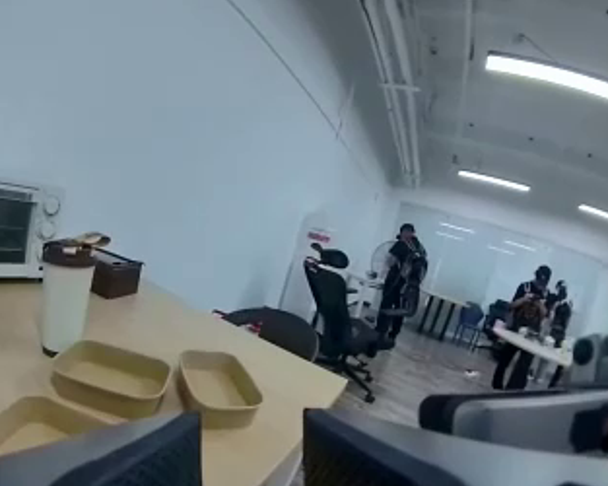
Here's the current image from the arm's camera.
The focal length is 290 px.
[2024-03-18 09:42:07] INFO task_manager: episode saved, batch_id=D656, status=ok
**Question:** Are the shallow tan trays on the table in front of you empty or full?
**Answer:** The tan trays look empty.

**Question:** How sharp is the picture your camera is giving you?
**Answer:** Rather soft and slightly blurry

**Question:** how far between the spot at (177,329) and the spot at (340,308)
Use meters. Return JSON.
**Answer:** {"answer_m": 1.43}

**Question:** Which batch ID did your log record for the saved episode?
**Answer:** D656

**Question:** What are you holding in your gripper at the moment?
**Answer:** Nothing, it looks empty

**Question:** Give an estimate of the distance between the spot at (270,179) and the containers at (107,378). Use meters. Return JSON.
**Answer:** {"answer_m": 1.81}

